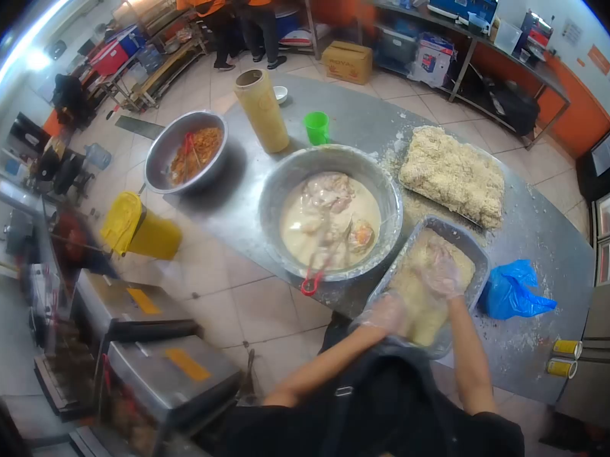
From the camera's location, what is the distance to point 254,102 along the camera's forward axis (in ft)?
1.875

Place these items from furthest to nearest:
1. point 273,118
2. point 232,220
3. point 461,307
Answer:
point 232,220 > point 273,118 > point 461,307

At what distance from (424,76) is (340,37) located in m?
1.019

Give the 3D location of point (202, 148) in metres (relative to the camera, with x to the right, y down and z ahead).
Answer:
(-0.415, -0.327, 0.846)

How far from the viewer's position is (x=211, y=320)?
1427mm

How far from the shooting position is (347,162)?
0.648 metres

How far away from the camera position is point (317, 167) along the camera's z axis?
0.704 metres

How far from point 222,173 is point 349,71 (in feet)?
6.001

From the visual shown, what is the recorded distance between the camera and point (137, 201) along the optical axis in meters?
1.299

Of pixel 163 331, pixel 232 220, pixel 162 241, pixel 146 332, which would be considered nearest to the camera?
pixel 232 220

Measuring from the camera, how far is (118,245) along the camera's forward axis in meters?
1.167

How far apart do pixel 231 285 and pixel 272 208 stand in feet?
3.488

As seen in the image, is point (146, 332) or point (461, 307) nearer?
point (461, 307)

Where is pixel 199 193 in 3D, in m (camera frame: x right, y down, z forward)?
(-0.397, -0.133, 0.816)

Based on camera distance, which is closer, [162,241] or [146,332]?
[146,332]

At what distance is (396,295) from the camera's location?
1.608 feet

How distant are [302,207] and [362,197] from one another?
186 mm

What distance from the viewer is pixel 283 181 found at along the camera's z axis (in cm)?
68.9

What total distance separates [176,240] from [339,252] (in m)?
1.533

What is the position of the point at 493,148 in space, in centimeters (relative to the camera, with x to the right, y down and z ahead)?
(200.7, -88.9, 179.3)

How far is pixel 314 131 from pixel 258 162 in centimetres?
24.2

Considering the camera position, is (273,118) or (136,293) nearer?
(273,118)

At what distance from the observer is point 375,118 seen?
0.803 metres
